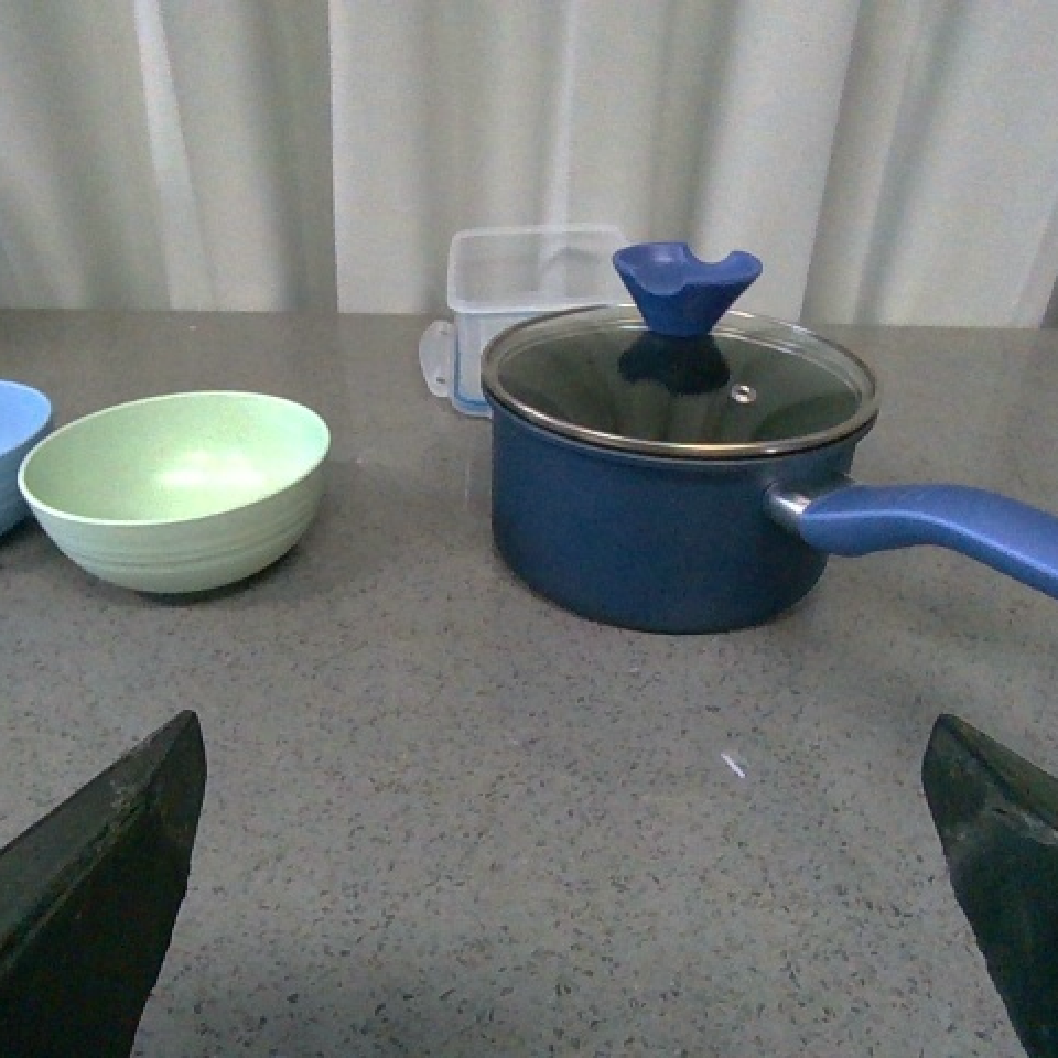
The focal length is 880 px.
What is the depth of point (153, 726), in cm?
31.9
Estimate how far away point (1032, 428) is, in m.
0.551
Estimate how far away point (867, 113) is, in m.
0.665
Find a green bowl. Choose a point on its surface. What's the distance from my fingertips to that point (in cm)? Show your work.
Where the fingertips would meet: at (543, 737), depth ≈ 10.0 cm
Green bowl: at (177, 490), depth ≈ 44.1 cm
Forward = object depth − fingertip depth = 44.1 − 10.0 = 34.1 cm
Right of the fingertips ≈ -15.7 cm
Down from the fingertips ≈ -4.7 cm
Distance = √(forward² + right² + down²) = √(34.1² + (-15.7)² + (-4.7)²) = 37.8 cm
